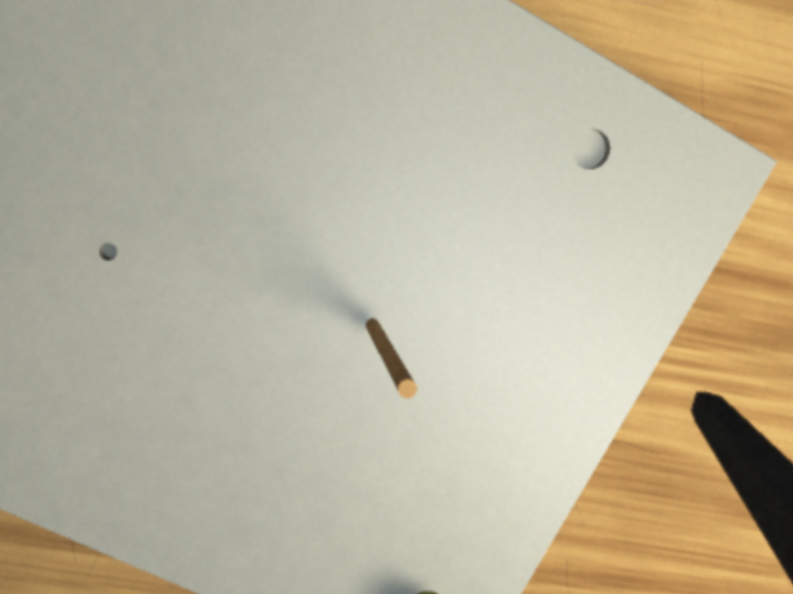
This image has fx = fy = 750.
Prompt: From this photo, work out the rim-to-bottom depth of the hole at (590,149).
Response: 3 mm.

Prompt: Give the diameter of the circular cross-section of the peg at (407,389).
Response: 4 mm.

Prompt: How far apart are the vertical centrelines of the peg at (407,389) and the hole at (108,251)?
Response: 76 mm.

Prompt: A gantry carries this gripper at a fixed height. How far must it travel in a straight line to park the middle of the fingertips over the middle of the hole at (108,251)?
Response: 55 mm.

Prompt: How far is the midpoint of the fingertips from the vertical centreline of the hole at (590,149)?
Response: 88 mm.

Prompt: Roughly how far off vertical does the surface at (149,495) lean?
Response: 90°.

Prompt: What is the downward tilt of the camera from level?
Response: 75°.

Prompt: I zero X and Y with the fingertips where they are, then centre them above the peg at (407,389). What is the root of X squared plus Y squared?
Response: 22 mm.

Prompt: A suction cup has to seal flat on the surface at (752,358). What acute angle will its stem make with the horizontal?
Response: 90°.

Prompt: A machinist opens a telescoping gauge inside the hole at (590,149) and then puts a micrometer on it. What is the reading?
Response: 12 mm.

